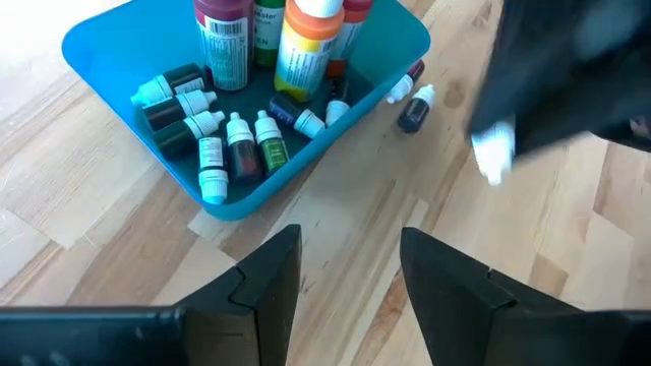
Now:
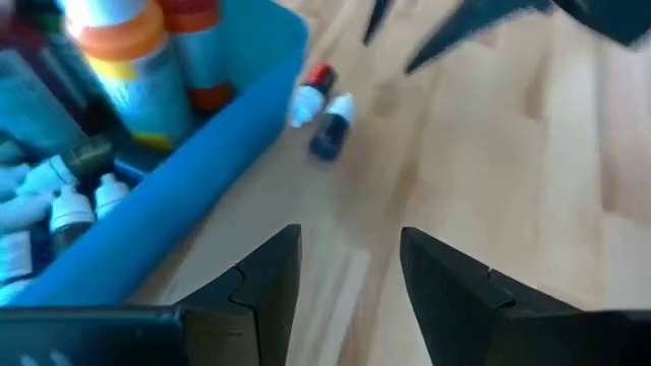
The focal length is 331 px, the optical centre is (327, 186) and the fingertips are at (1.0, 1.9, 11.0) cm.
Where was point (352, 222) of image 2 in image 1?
[419, 180]
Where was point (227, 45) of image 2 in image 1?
[362, 33]
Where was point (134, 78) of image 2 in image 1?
[314, 52]
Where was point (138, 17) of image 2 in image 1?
[335, 14]
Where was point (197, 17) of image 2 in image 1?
[359, 14]
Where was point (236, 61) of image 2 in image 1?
[361, 44]
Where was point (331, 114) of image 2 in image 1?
[418, 99]
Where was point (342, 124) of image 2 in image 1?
[425, 108]
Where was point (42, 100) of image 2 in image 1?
[241, 51]
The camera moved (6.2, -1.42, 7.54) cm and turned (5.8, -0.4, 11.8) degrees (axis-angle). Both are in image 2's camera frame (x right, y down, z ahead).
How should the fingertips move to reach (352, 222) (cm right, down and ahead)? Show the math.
Same point in image 1: (419, 180)
Lens distortion: small
With the camera's turn undone = (419, 180) rotated by (-5.8, 0.4, -11.8) degrees = (422, 194)
Disparity in x = 422 - 352 = 70 px
Pixels from centre = 422 - 327 = 95 px
Depth = (focal length * move right - pixels from centre * move ahead) / disparity = (331 * 6.2 - 95 * 7.54) / 70 = (2052.2 - 716.3) / 70 = 1335.9 / 70 = 19.1 cm
Right of the camera = (x - centre x) * depth / focal length = (352 - 327) * 19.1 / 331 = 1.4 cm
Down from the camera = (y - centre y) * depth / focal length = (222 - 186) * 19.1 / 331 = 2.1 cm
From the fingertips = (right, down, depth) - fingertips = (1.4, 2.1, 19.1) - (1.0, 1.9, 11.0) = (0.4, 0.2, 8.1) cm
If I closed now, would that point be between the fingertips? no
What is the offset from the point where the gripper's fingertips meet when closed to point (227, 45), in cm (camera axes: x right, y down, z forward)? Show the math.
Same point in image 1: (362, 33)
Lens distortion: small
With the camera's turn undone = (362, 33) rotated by (-5.8, 0.4, -11.8) degrees = (335, 68)
Disparity in x = 335 - 227 = 108 px
Pixels from centre = 335 - 327 = 8 px
Depth = (focal length * move right - pixels from centre * move ahead) / disparity = (331 * 6.2 - 8 * 7.54) / 108 = (2052.2 - 60.32) / 108 = 1991.88 / 108 = 18.4 cm
Right of the camera = (x - centre x) * depth / focal length = (227 - 327) * 18.4 / 331 = -5.6 cm
Down from the camera = (y - centre y) * depth / focal length = (45 - 186) * 18.4 / 331 = -7.8 cm
From the fingertips = (right, down, depth) - fingertips = (-5.6, -7.8, 18.4) - (1.0, 1.9, 11.0) = (-6.6, -9.7, 7.4) cm
If I closed now, would that point be between the fingertips? no
